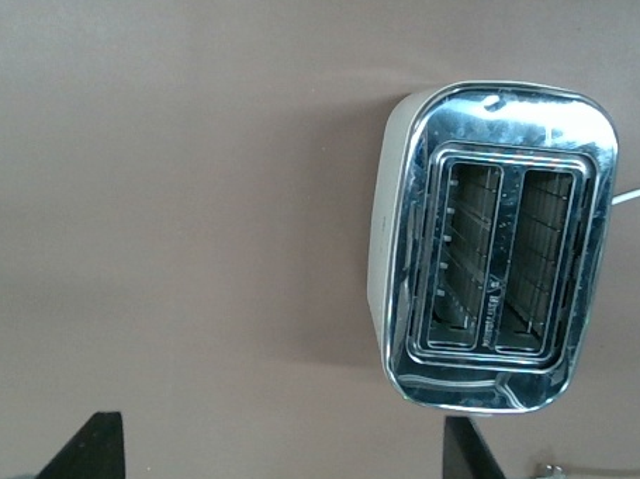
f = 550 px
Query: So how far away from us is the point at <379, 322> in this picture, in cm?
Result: around 44.0 cm
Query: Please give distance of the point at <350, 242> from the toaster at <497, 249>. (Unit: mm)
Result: around 210 mm
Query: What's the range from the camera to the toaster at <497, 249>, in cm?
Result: around 38.6 cm
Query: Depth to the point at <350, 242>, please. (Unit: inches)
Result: around 22.6 in
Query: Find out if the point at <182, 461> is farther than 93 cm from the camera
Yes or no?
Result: no
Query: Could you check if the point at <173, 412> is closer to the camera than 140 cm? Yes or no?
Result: yes
